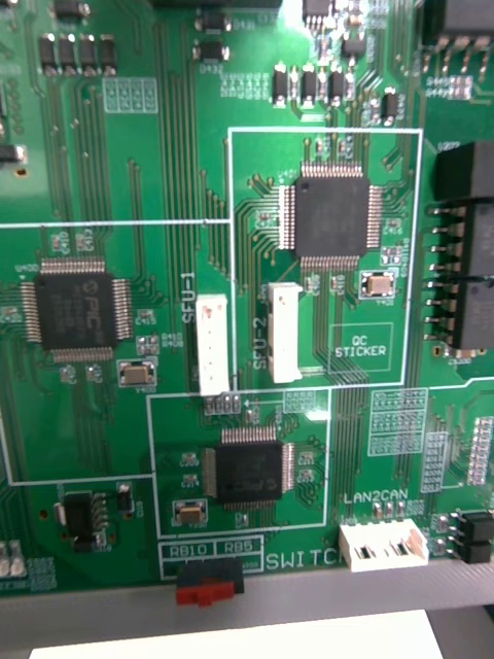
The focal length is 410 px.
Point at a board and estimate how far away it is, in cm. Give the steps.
Location: (148, 362)
Opposite edges: (246, 576), (247, 7)
Apparent size = sqrt((247 - 246)^2 + (576 - 7)^2) = 569 px
True size ≈ 8.0 cm
Distance from the camera = focal length * true size / apparent size = 410 * 8.0 / 569 = 5.8 cm
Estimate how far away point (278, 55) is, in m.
0.048
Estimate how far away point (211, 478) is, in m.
0.060
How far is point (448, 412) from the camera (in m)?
0.062
